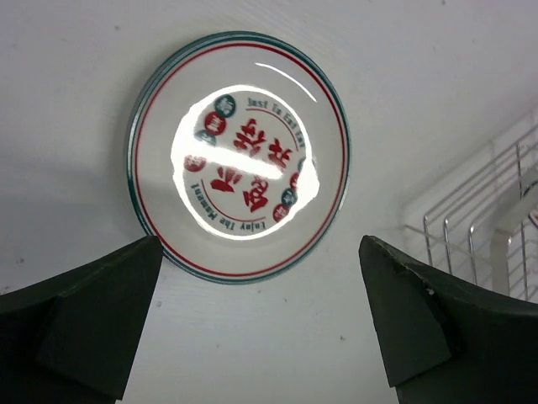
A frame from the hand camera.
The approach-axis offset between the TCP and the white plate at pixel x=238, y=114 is 125 millimetres.
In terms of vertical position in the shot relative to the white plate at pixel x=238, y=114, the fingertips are further down.
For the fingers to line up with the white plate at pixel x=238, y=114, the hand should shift 18 millimetres left.
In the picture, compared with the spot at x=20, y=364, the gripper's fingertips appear higher.
